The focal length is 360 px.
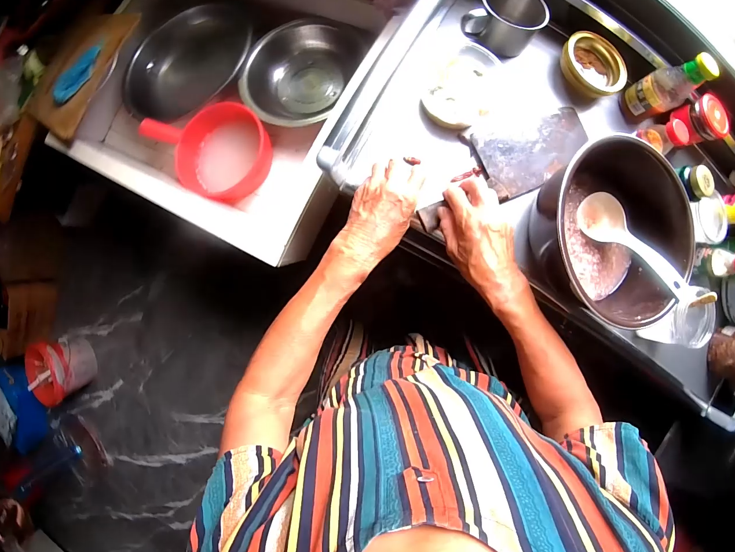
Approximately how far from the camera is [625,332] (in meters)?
0.442

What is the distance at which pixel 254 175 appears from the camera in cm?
64.9

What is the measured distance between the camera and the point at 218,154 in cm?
69.8

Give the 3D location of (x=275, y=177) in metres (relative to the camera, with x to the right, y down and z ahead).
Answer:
(-0.193, -0.210, 0.718)

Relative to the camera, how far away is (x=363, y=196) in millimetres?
380

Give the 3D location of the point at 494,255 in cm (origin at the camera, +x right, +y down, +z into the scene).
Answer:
(13.3, -2.3, 35.7)

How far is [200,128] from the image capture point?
0.651 metres

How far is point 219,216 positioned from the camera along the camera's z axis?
0.619 metres

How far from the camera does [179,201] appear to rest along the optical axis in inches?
23.37

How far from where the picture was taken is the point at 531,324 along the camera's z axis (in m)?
0.354

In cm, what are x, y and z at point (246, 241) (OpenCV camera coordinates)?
(-19.8, -5.9, 56.2)

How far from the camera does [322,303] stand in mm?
357
